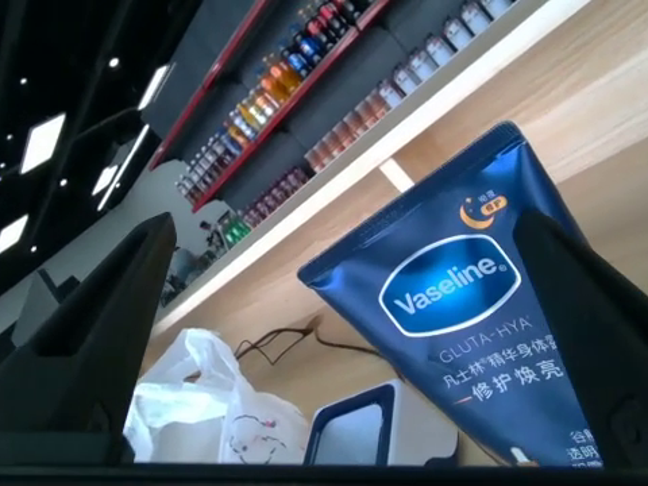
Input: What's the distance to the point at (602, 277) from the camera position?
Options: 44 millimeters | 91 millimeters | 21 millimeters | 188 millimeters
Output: 91 millimeters
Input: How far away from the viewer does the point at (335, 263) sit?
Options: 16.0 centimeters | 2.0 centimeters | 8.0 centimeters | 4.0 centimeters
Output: 16.0 centimeters
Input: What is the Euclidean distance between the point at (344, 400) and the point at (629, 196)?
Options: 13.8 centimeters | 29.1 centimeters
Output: 29.1 centimeters
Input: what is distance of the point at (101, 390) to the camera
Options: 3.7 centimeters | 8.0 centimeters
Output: 8.0 centimeters
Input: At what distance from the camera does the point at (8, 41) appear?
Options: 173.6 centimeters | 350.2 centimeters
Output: 350.2 centimeters
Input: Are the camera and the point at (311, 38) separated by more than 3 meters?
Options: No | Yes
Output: No
